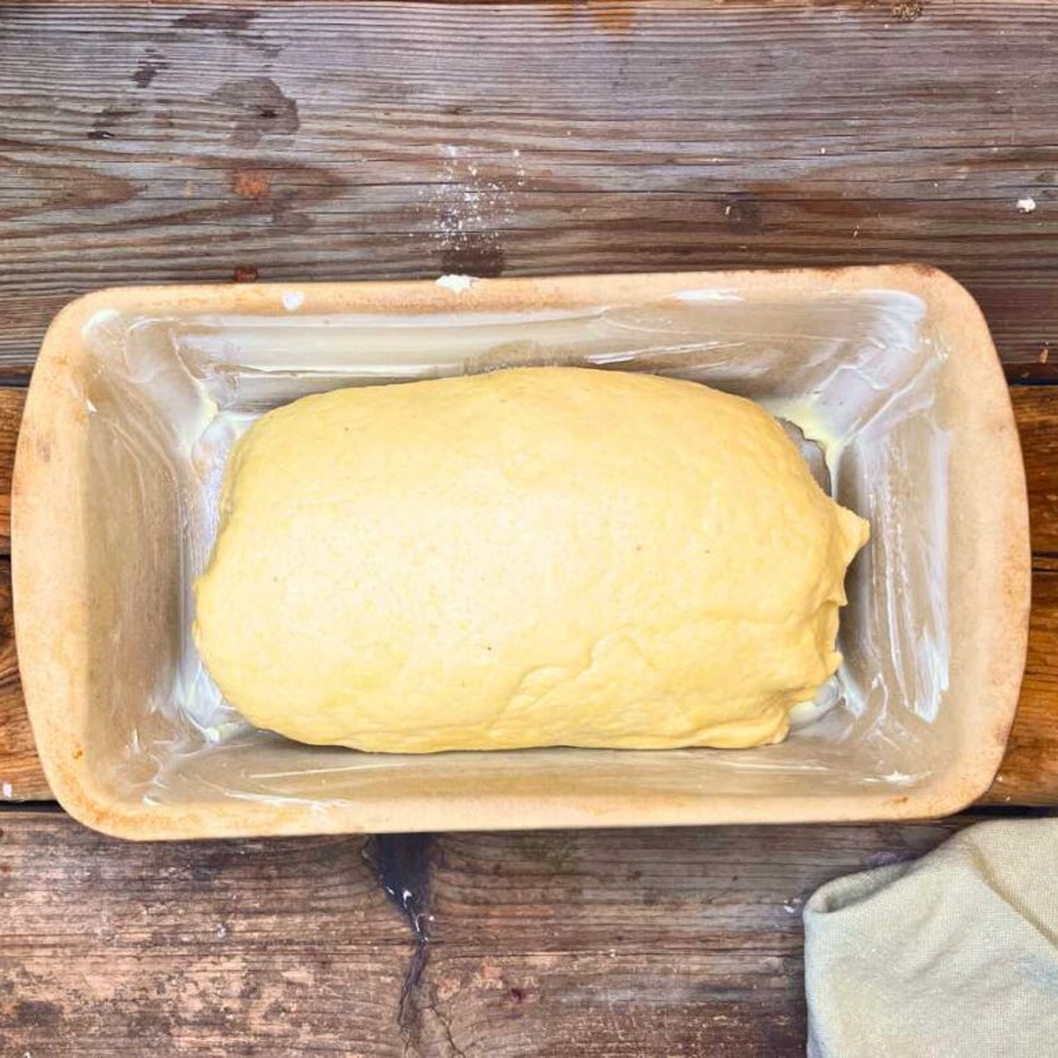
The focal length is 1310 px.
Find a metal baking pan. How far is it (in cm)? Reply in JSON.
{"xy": [710, 329], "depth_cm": 34.7}
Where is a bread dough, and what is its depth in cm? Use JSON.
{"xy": [522, 566], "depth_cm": 32.9}
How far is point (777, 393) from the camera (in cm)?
37.6
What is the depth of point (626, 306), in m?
0.335
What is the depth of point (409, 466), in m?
0.337
